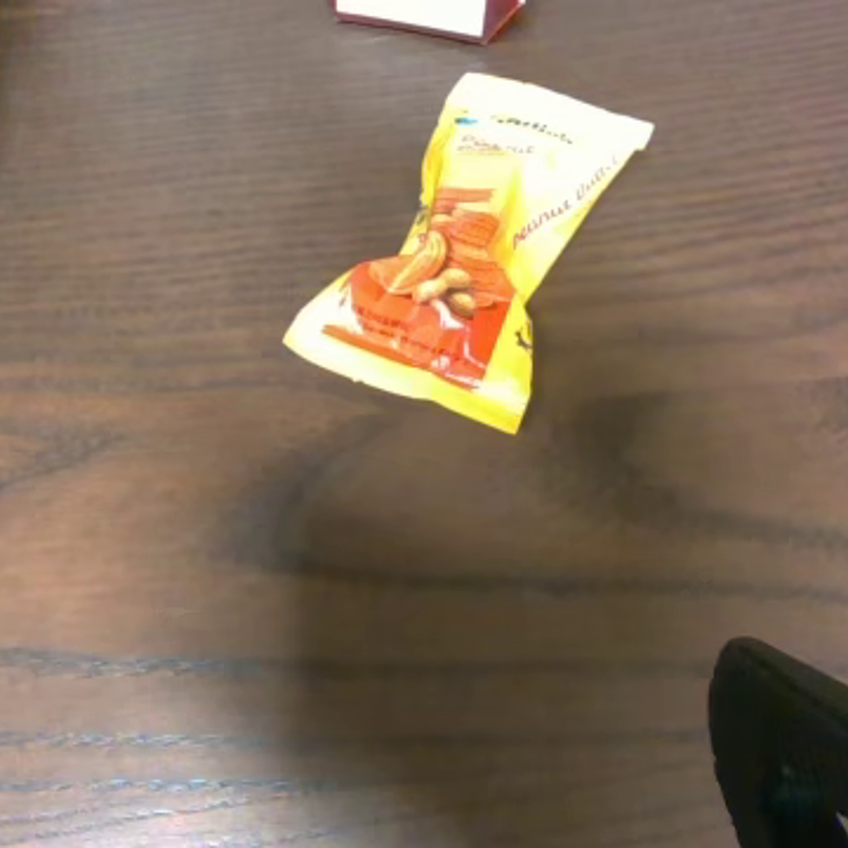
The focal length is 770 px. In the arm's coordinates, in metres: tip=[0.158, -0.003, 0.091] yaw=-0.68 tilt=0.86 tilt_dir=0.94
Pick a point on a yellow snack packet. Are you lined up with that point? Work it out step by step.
Yellow snack packet: at (418, 321)
Spot straight below the gripper: (351, 734)
Error right in the picture ≈ 0.018 m
Error up in the picture ≈ 0.097 m
Picture right, in the arm's axes = (cos(yaw), sin(yaw)) = (cos(-0.68), sin(-0.68)) = (0.778, -0.629)
Picture up, in the arm's axes = (-sin(yaw), cos(yaw)) = (0.629, 0.778)
Move = error right × picture right + error up × picture up = 0.018 × (0.778, -0.629) + 0.097 × (0.629, 0.778) = (0.075, 0.064) m
New position = tip + move = (0.158, -0.003) + (0.075, 0.064) = (0.233, 0.061) m
Length of the move = √(0.075² + 0.064²) = 0.099 m
Lined up (within 0.02 m)? 0.099 ≥ 0.02, so no
